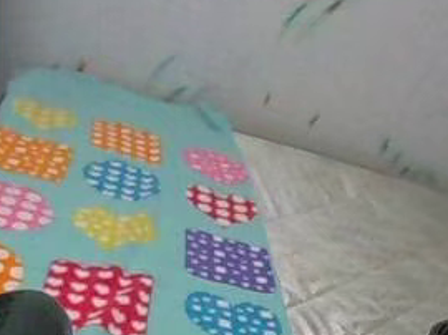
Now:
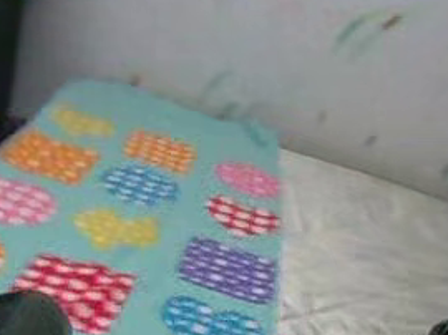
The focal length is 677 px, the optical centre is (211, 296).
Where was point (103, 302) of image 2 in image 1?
[132, 305]
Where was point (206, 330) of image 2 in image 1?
[231, 324]
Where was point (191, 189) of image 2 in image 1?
[169, 180]
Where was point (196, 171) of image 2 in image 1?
[167, 161]
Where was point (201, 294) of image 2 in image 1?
[214, 288]
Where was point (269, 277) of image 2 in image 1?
[265, 265]
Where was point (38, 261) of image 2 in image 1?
[56, 267]
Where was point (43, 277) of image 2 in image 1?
[67, 284]
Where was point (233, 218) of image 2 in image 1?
[214, 207]
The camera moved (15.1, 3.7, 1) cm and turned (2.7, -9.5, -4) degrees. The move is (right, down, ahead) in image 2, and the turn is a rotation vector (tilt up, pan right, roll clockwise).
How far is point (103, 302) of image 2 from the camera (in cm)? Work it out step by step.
Same point in image 1: (132, 305)
Lens distortion: small
With the camera's turn undone = (132, 305) rotated by (-2.7, 9.5, 4) degrees = (243, 335)
Disparity in x = 243 - 103 = 140 px
Pixels from centre = 243 - 211 = 32 px
Depth = (focal length * move right - pixels from centre * move ahead) / disparity = (677 * 15.1 - 32 * 1) / 140 = (10222.7 - 32) / 140 = 10190.7 / 140 = 72.8 cm
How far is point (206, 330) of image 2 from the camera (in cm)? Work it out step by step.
Same point in image 1: (231, 324)
Lens distortion: small
With the camera's turn undone = (231, 324) rotated by (-2.7, 9.5, 4) degrees = (342, 362)
Disparity in x = 342 - 206 = 136 px
Pixels from centre = 342 - 211 = 131 px
Depth = (focal length * move right - pixels from centre * move ahead) / disparity = (677 * 15.1 - 131 * 1) / 136 = (10222.7 - 131) / 136 = 10091.7 / 136 = 74.2 cm
